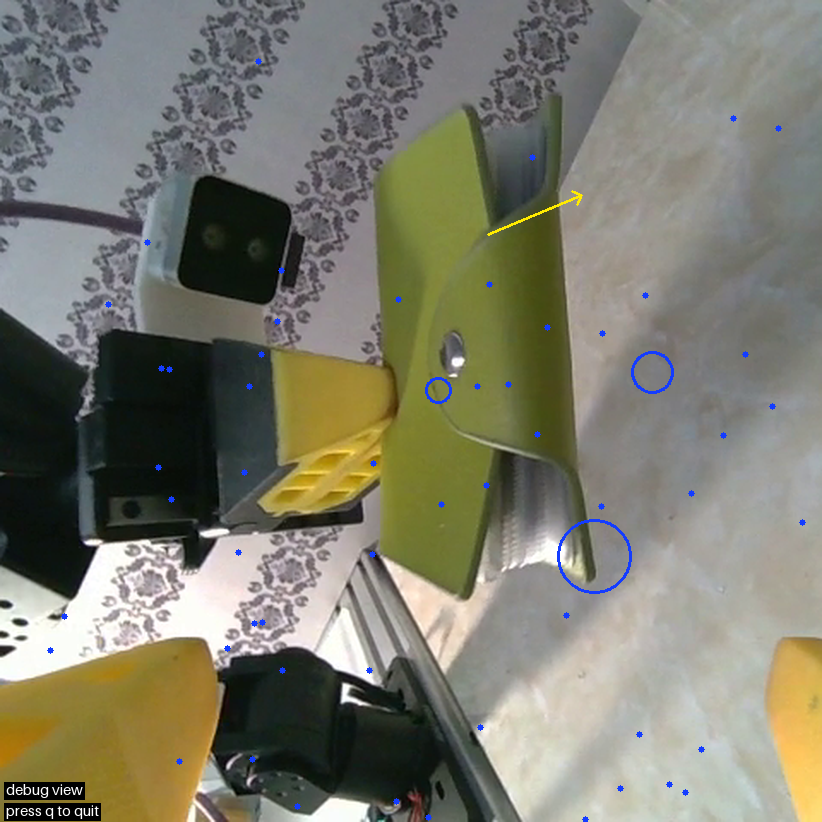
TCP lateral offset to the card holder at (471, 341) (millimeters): left: 4
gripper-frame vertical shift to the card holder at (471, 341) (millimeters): up: 23
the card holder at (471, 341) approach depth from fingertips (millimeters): 72
